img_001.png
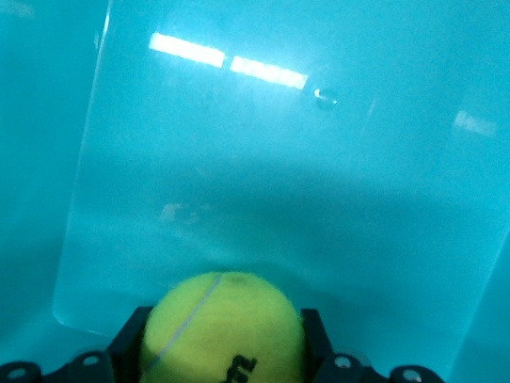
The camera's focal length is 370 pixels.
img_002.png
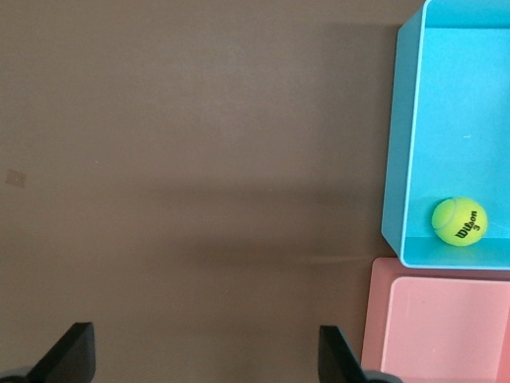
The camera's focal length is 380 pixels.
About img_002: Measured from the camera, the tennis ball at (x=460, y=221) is 52 centimeters away.
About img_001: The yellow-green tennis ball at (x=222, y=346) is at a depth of 13 centimeters.
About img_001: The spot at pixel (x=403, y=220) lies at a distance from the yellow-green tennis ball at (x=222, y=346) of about 11 centimeters.
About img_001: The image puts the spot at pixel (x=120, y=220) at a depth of 18 centimeters.
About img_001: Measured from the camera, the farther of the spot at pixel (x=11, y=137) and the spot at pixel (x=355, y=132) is the spot at pixel (x=355, y=132).
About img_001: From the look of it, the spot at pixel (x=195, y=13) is 16 centimeters from the camera.
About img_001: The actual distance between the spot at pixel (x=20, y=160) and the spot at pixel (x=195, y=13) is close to 10 centimeters.
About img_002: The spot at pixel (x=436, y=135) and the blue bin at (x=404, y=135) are 10 centimeters apart.
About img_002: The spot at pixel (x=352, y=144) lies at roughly 56 centimeters from the camera.
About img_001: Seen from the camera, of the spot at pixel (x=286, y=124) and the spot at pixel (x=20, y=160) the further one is the spot at pixel (x=286, y=124).
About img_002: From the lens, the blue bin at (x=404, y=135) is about 49 centimeters away.
